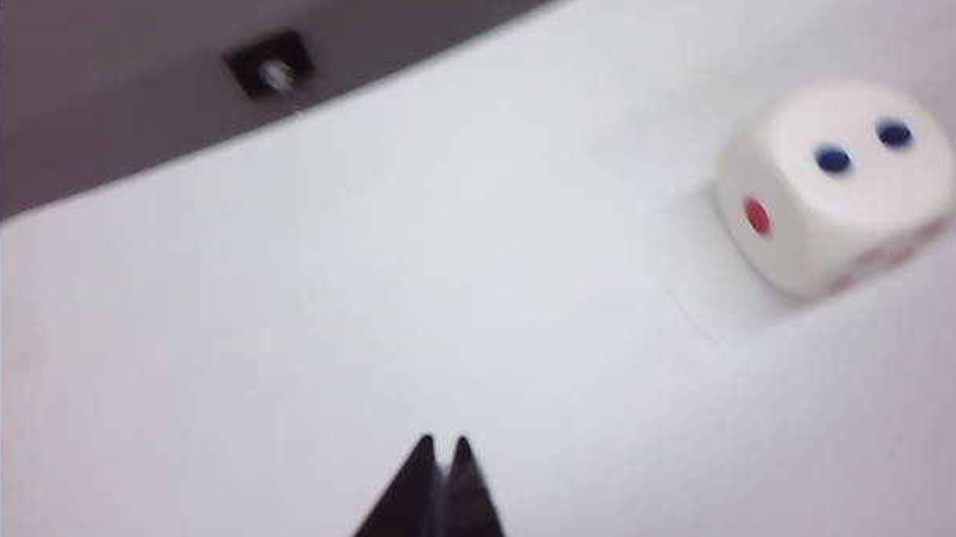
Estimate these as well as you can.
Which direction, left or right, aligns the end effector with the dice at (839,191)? right
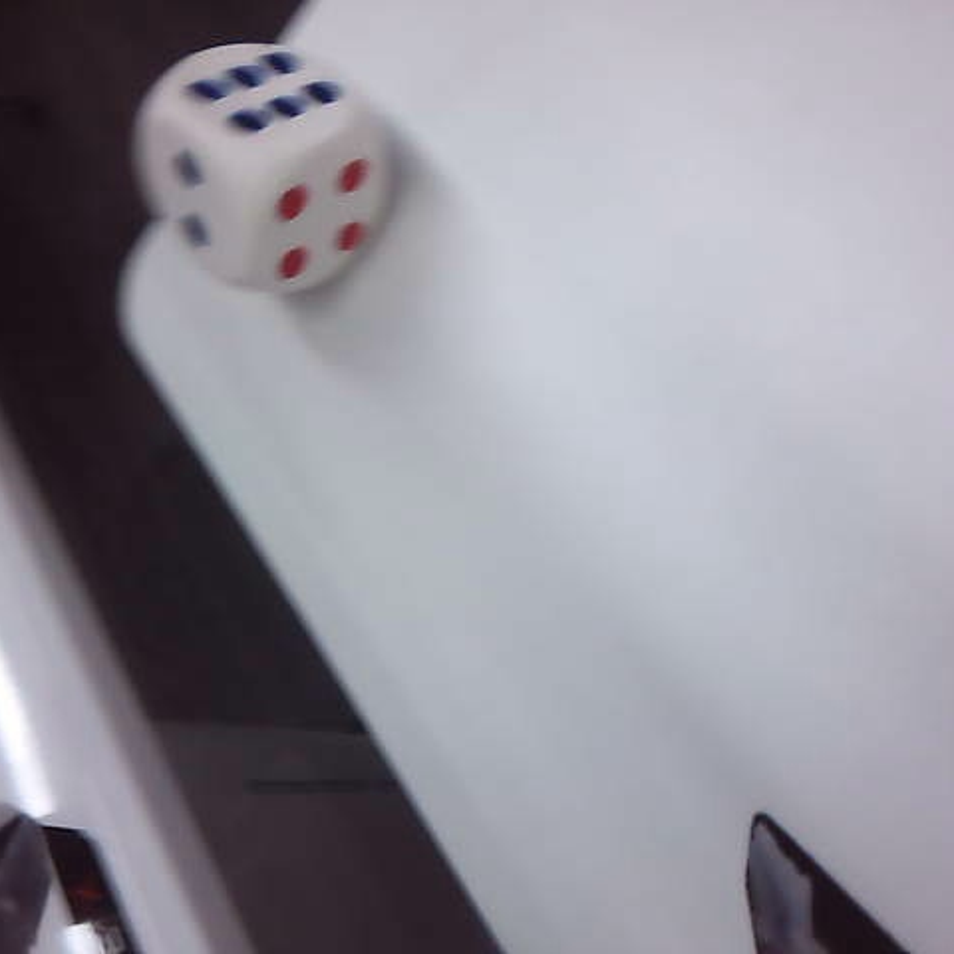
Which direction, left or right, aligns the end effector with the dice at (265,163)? left
